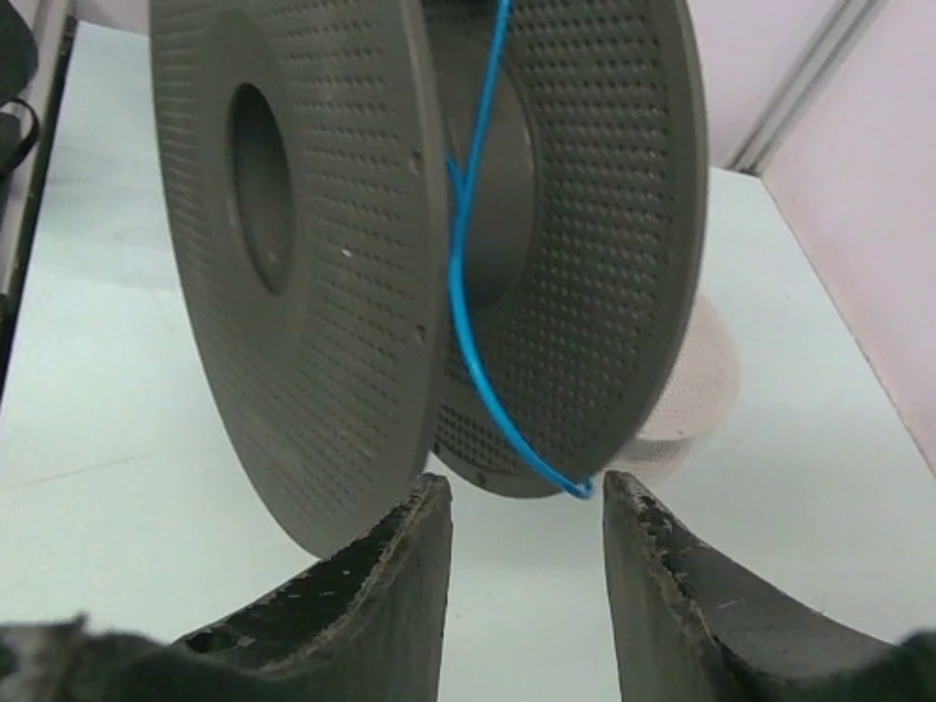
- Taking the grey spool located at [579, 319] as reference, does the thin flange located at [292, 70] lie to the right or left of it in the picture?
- left
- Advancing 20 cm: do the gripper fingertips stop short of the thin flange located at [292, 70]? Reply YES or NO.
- NO
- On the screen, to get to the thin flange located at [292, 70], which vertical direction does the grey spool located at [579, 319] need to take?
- up
